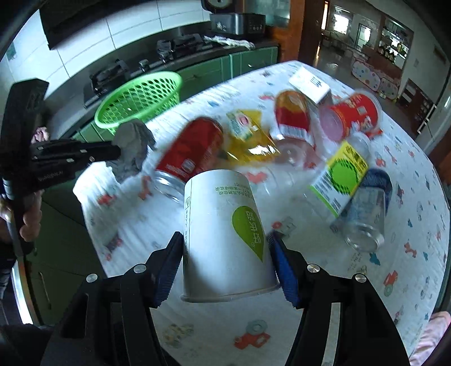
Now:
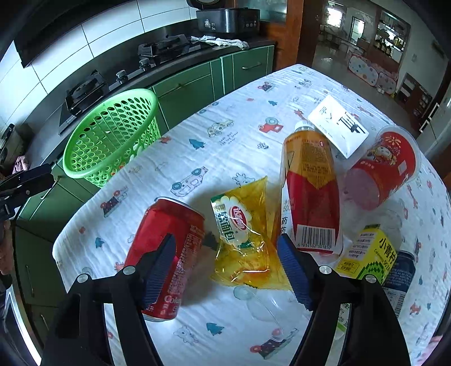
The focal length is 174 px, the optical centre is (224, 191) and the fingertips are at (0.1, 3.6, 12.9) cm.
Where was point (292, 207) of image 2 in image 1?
[277, 120]
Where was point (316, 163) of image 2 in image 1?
[293, 103]
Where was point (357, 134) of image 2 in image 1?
[321, 87]
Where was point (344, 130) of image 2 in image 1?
[312, 86]
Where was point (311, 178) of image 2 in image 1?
[289, 108]
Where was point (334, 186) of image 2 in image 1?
[305, 112]
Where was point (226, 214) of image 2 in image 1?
[235, 120]
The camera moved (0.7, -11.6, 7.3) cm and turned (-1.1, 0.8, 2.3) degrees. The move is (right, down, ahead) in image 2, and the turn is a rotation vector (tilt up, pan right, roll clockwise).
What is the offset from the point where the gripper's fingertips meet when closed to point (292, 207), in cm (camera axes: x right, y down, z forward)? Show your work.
Same point in image 1: (277, 120)
Lens distortion: too large to triangulate
Estimated depth ~ 13.7 cm
Right of the camera ~ 5.6 cm
Down from the camera ~ 1.3 cm
Offset = (right, down, depth) - fingertips = (5.6, 1.3, 13.7) - (0.1, 3.6, 12.9) = (5.5, -2.3, 0.8) cm
Is that point where the fingertips would close? no
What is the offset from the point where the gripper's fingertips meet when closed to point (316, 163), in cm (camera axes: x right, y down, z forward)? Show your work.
Same point in image 1: (293, 103)
Lens distortion: too large to triangulate
Estimated depth ~ 15.2 cm
Right of the camera ~ 9.0 cm
Down from the camera ~ -2.7 cm
Offset = (right, down, depth) - fingertips = (9.0, -2.7, 15.2) - (0.1, 3.6, 12.9) = (8.9, -6.3, 2.3) cm
Is that point where the fingertips would close? no
